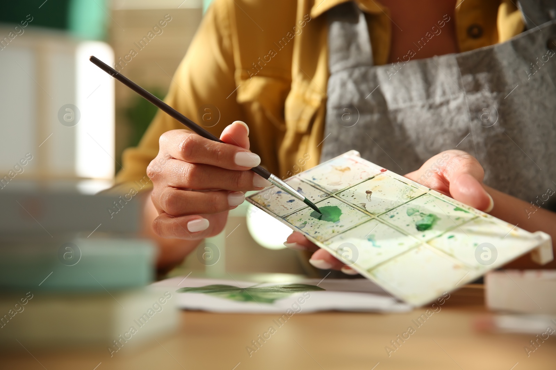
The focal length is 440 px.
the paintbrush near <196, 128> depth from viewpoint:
32 cm
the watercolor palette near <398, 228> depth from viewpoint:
28 cm
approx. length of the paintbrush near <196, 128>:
19 cm
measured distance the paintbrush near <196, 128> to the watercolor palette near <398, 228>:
16 cm
